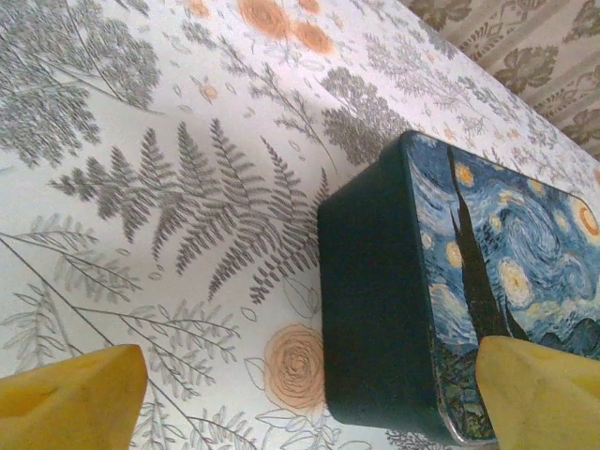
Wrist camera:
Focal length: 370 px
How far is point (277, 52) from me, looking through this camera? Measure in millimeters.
257 mm.

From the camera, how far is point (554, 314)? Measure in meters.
0.172 m.

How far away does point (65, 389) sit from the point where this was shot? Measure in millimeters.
69 mm.

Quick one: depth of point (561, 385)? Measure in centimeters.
6.5 cm.

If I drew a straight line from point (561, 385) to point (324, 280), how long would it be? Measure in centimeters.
13.9 cm.

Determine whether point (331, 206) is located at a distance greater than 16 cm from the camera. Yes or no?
Yes.

